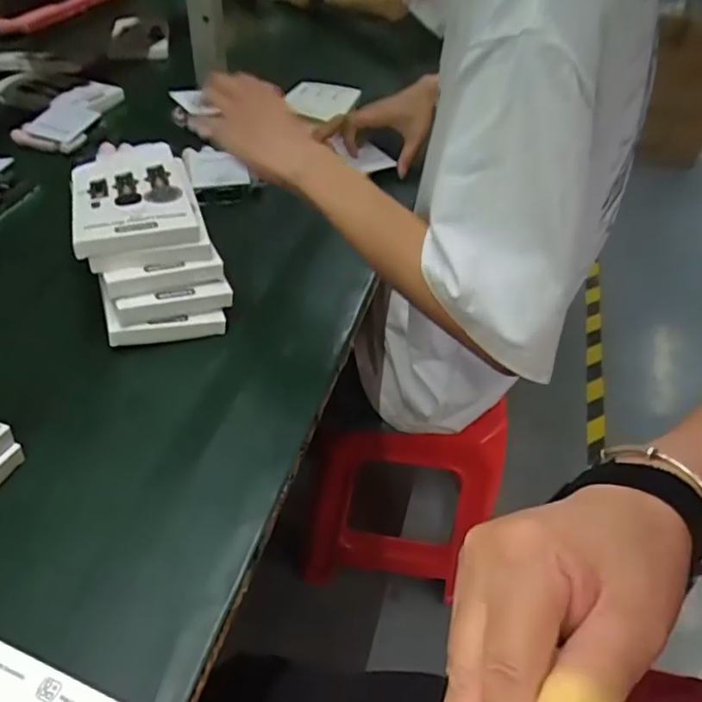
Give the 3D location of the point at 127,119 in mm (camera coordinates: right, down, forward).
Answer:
(-338, -350, 891)

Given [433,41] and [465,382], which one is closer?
[465,382]

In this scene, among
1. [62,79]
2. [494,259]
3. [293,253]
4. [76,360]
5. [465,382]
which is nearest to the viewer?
[494,259]

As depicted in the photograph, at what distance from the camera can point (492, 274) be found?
18.00 inches

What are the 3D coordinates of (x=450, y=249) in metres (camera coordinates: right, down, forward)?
(0.077, -0.078, 0.454)

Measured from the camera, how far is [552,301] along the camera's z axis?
462 mm

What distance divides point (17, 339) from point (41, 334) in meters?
0.019

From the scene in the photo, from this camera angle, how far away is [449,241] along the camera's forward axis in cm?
45.5

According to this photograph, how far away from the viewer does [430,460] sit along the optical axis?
2.932ft

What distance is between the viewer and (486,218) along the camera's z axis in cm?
46.1

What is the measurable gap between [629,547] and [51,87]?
964 mm

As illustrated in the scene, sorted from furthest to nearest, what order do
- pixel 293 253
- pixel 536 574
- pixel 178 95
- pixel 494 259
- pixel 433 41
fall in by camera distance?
pixel 433 41, pixel 178 95, pixel 293 253, pixel 494 259, pixel 536 574

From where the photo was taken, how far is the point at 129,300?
51.3 cm

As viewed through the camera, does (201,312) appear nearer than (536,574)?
No

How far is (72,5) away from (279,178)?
3.101ft

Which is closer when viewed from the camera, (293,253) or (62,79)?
(293,253)

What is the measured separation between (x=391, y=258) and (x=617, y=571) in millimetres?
336

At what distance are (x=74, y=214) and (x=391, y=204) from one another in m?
0.281

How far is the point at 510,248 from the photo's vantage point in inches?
18.14

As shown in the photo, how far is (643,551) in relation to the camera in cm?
21.7

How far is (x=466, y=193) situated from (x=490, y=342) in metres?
0.118

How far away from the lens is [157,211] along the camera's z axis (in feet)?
1.693

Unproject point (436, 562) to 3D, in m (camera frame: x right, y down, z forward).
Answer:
(0.153, 0.377, 1.051)
